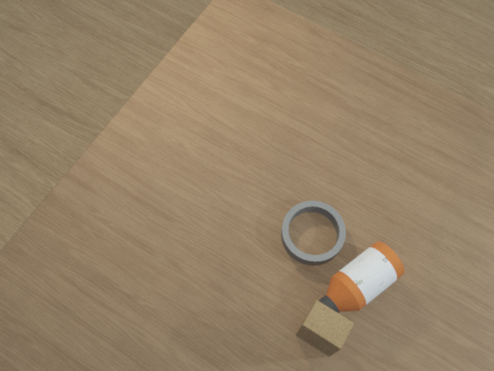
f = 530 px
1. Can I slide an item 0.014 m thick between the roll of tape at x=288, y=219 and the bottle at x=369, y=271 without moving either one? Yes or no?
yes
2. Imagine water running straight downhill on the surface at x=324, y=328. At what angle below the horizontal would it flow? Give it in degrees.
0 deg
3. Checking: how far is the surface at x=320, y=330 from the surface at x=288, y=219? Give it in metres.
0.188 m
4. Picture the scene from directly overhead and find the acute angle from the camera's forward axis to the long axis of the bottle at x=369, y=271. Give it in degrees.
51 deg
